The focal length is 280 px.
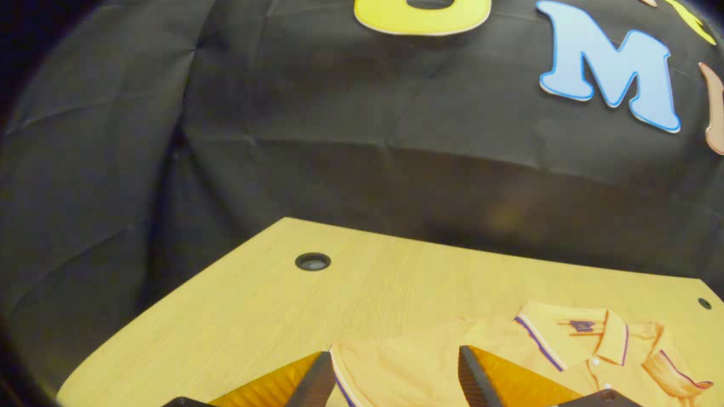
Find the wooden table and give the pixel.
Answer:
(258, 308)

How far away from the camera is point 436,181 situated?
0.539 metres

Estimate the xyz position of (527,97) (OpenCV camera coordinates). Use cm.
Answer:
(32.2, -25.7, 44.5)

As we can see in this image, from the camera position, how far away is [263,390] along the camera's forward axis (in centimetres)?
8.7

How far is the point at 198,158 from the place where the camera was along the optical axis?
0.701 m

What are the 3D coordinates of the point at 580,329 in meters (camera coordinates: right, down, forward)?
(0.279, 0.180, 0.234)

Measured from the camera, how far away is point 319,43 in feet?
1.759

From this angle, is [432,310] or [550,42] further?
[550,42]

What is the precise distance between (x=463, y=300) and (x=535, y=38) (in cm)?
61.5

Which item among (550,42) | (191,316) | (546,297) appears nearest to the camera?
(191,316)

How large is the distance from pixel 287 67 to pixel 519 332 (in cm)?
73.5

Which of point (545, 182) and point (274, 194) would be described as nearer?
point (545, 182)

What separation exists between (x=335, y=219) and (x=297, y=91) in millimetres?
353

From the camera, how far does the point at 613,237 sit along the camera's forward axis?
414 millimetres

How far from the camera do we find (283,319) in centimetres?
28.9

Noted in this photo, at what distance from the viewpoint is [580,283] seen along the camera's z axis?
13.79 inches

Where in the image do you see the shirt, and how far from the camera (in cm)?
[428,395], 18.3 cm

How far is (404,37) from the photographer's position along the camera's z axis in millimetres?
486

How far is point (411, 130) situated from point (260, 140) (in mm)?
359
